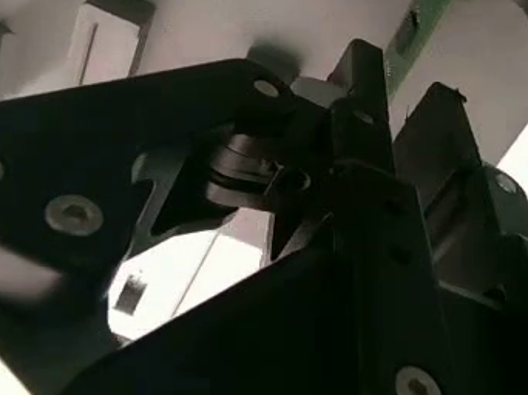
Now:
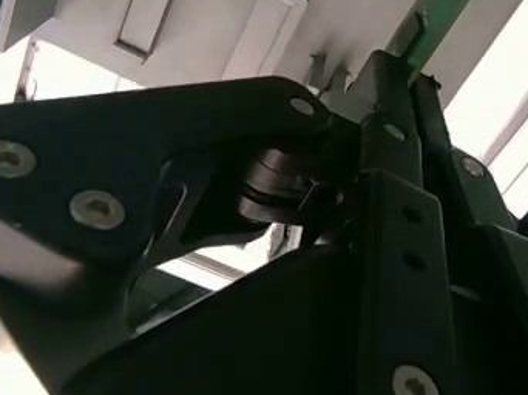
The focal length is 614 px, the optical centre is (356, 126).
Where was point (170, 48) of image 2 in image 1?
hidden
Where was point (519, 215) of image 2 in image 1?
out of view
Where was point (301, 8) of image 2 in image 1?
hidden
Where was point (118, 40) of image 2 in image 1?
hidden
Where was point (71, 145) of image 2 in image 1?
on the gripper
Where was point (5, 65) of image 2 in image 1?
out of view
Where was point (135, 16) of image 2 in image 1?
hidden
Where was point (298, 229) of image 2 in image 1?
on the gripper
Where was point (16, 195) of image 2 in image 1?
on the gripper
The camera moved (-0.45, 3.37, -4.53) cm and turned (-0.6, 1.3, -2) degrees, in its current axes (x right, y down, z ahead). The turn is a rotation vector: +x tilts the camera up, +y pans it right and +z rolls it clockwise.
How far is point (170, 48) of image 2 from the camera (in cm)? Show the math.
Match in image 1: hidden, so can't triangulate
Estimated depth: about 24.9 cm
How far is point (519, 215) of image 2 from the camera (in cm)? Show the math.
Match in image 1: out of view, so can't triangulate
Estimated depth: about 29.8 cm
